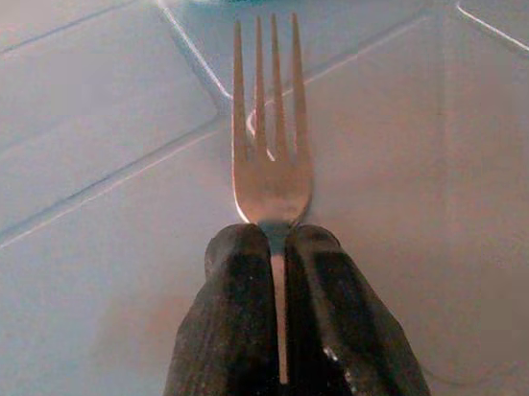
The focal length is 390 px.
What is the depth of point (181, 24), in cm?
17.2
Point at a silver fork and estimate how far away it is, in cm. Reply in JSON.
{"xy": [272, 183], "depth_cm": 11.9}
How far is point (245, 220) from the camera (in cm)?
11.8
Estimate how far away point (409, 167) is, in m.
0.122
